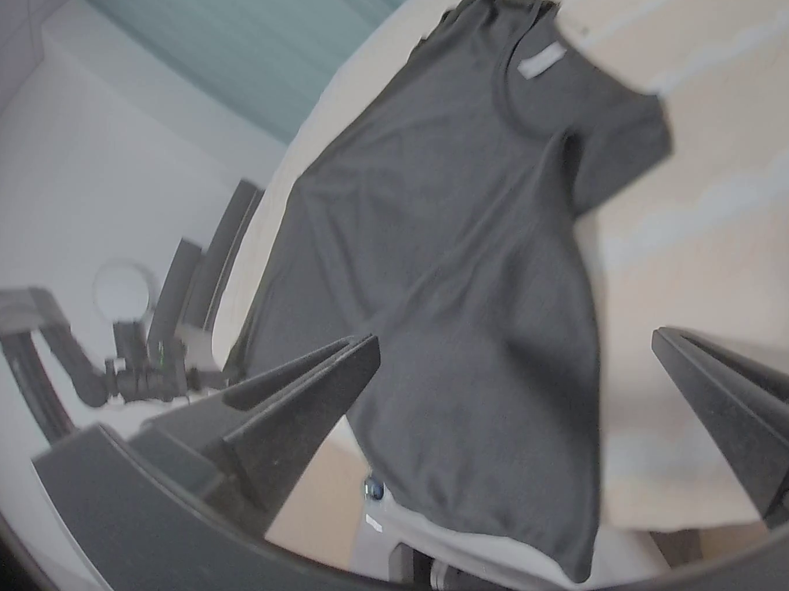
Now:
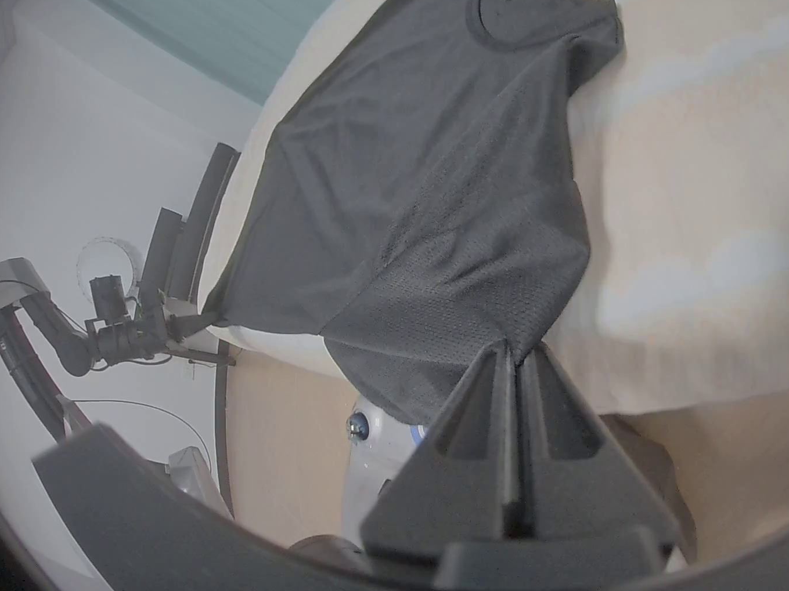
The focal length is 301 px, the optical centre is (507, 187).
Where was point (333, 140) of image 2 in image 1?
[355, 213]
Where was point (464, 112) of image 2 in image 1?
[496, 214]
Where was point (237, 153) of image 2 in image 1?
[259, 192]
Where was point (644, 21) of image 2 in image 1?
[692, 121]
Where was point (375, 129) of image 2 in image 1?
[399, 212]
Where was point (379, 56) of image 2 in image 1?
[402, 125]
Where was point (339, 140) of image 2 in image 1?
[361, 214]
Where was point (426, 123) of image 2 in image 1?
[454, 217]
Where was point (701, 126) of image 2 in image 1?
[759, 264]
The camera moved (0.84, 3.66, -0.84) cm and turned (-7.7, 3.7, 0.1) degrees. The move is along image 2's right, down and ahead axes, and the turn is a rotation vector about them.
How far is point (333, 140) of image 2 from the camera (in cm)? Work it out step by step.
In image 1: (355, 213)
Lens distortion: too large to triangulate
Depth ≈ 28.1 cm
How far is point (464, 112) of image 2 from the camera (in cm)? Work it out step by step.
In image 1: (496, 214)
Lens distortion: small
Corrected for the turn = (496, 214) rotated by (7.7, -3.7, -0.1) degrees = (477, 174)
Parallax in y = 174 − 112 = 62 px
Pixels from centre = 174 − 187 = -13 px
Depth = (focal length × move down − pixels from centre × move ahead) / parallax = (301 × 3.66 − (-13) × (-0.84)) / 62 = (1101.66 − 10.92) / 62 = 1090.74 / 62 = 17.6 cm
